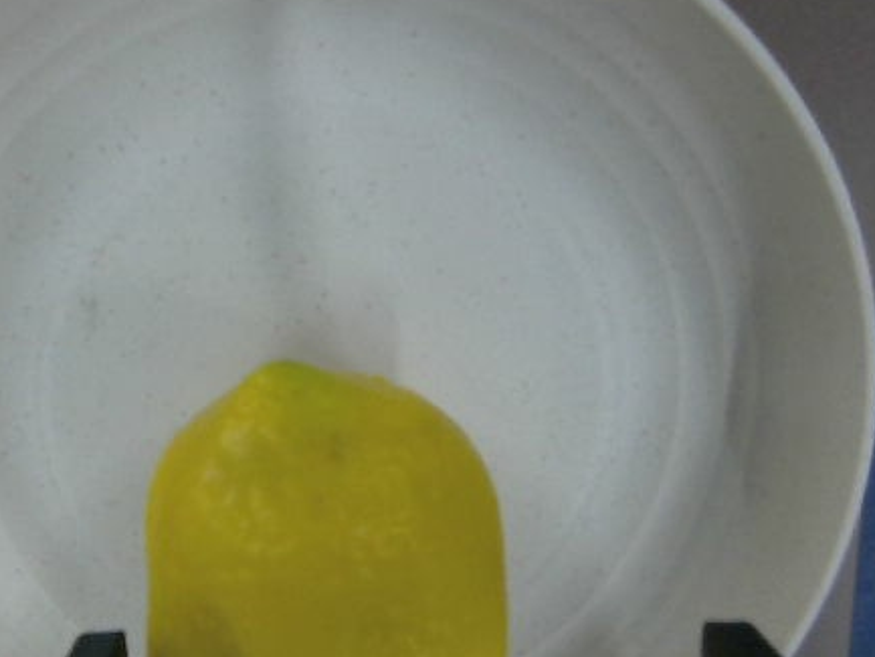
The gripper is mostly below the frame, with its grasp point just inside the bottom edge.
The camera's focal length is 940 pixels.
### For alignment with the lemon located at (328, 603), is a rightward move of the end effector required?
No.

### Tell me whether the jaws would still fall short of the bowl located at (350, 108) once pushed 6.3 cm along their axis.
No.

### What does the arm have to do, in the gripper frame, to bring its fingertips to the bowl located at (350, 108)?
1.0 cm to the left, 9.3 cm up, 2.7 cm forward.

